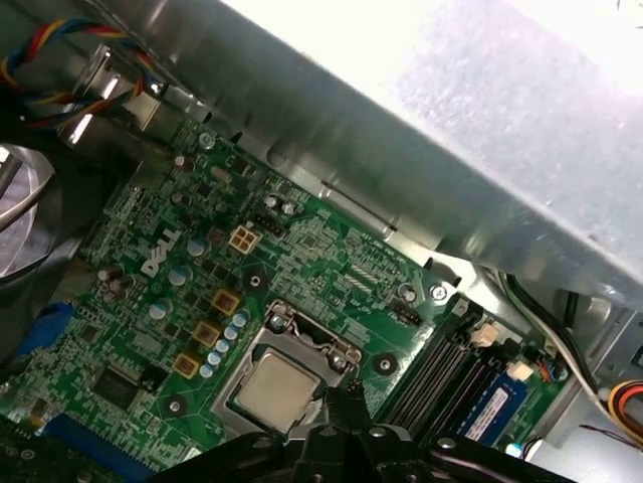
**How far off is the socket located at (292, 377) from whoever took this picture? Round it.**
19 cm.

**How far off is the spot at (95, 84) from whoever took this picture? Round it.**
15 cm.

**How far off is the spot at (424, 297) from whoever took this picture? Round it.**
19 cm.

